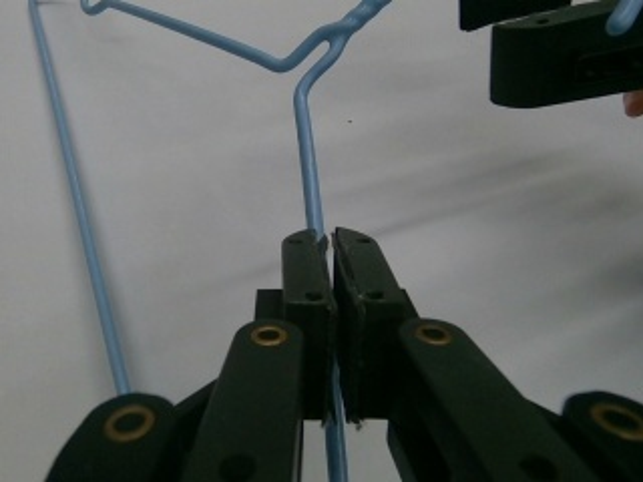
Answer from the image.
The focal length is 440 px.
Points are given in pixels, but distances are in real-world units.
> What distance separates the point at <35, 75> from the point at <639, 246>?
About 32.5 cm.
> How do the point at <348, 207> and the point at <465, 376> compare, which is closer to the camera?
The point at <465, 376>.
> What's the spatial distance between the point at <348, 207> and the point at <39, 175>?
About 14.0 cm.
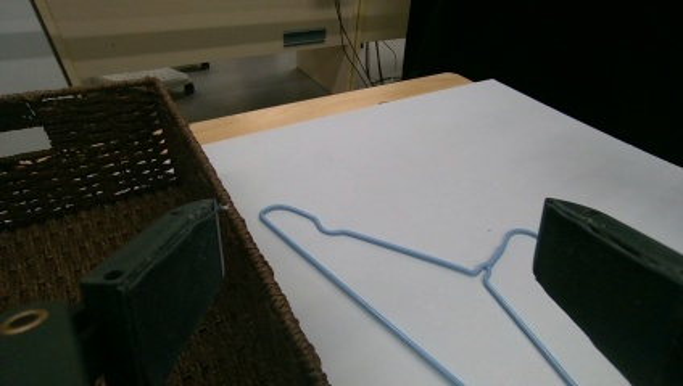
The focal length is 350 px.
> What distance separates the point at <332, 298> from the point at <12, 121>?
About 28.7 cm.
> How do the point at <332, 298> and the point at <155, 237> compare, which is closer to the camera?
The point at <155, 237>.
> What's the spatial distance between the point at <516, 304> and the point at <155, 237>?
About 31.0 cm.
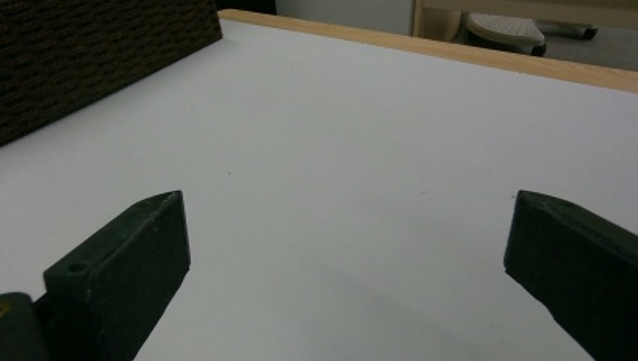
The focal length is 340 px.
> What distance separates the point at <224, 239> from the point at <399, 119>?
About 19.7 cm.
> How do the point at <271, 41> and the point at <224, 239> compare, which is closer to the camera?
The point at <224, 239>.
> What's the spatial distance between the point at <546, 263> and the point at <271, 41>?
About 49.8 cm.
